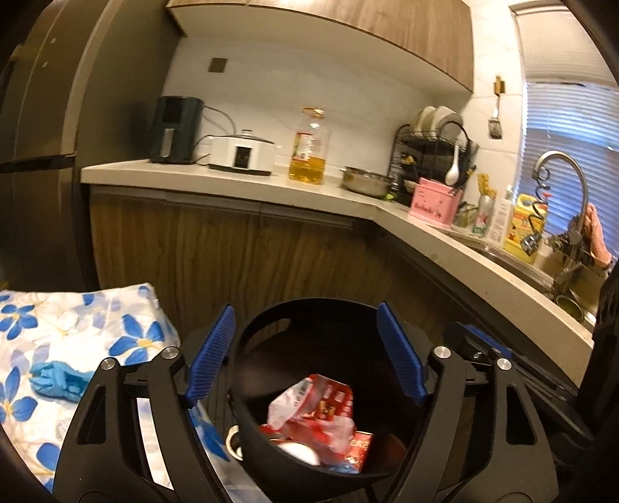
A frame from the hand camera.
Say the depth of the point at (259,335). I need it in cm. roughly 26.1 cm
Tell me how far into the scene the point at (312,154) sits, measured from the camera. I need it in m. roughly 0.936 m
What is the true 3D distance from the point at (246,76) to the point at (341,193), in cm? roughly 80.1 cm
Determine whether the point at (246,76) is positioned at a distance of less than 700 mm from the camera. no
